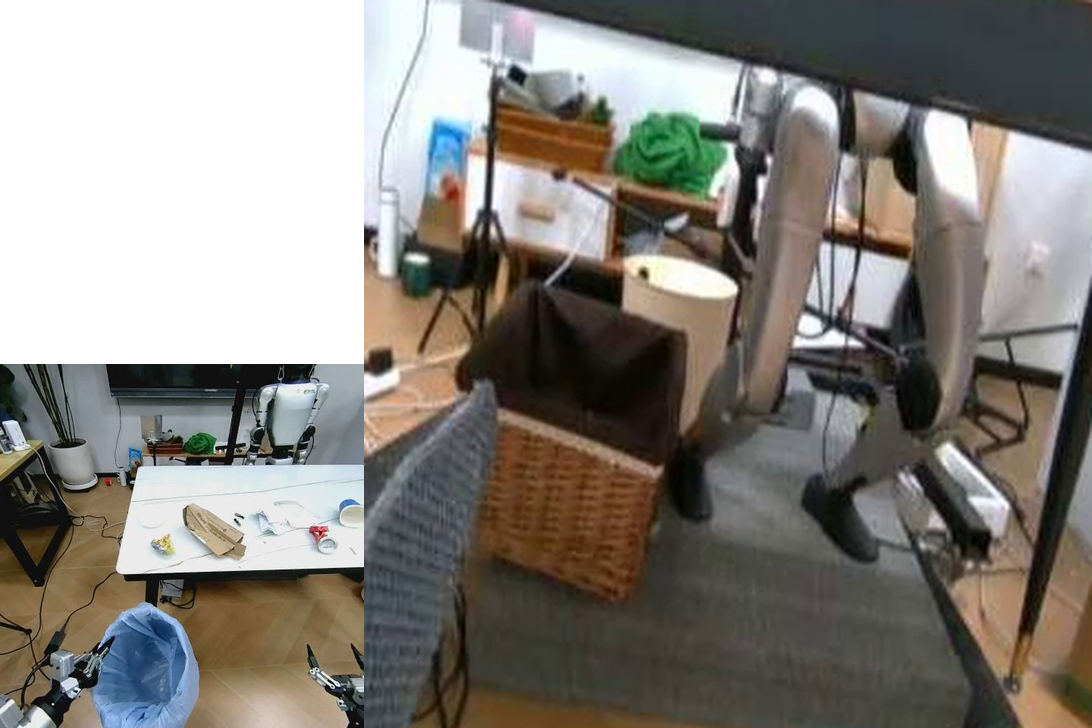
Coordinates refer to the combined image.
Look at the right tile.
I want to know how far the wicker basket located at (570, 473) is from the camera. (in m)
1.041

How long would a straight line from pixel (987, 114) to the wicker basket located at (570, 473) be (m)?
0.831

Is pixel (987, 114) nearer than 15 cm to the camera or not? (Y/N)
N.

